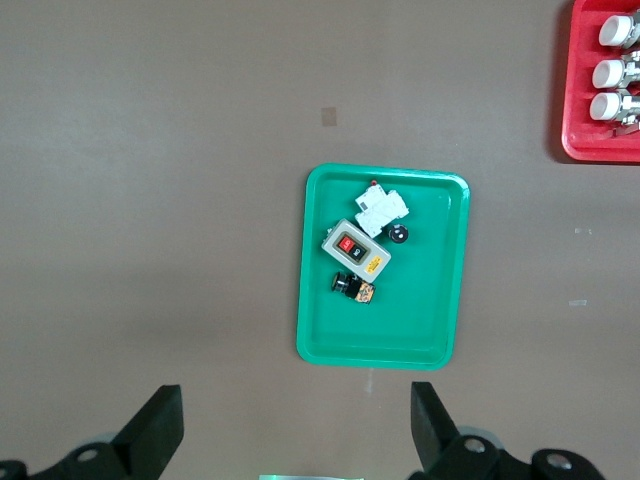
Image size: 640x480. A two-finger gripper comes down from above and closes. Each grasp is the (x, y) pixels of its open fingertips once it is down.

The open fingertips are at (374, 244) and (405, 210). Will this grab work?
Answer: No

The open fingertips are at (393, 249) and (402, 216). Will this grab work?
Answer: Yes

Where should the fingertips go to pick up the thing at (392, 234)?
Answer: [[375, 233], [413, 230]]

